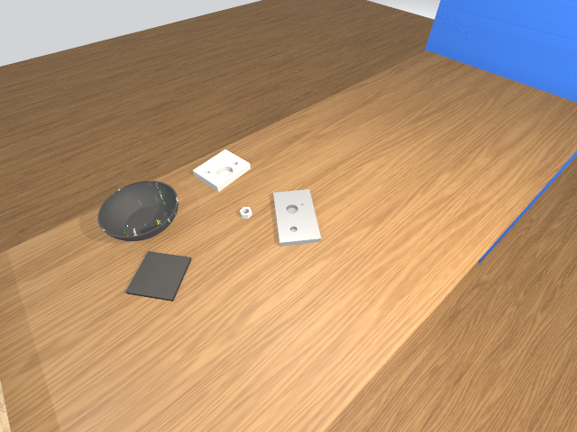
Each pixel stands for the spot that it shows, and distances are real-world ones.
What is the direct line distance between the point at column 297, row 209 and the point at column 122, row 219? 419 mm
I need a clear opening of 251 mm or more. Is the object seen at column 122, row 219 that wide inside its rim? No
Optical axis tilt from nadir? 40°
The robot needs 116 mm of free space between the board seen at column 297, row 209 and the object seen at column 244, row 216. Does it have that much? No
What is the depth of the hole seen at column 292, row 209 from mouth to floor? 11 mm
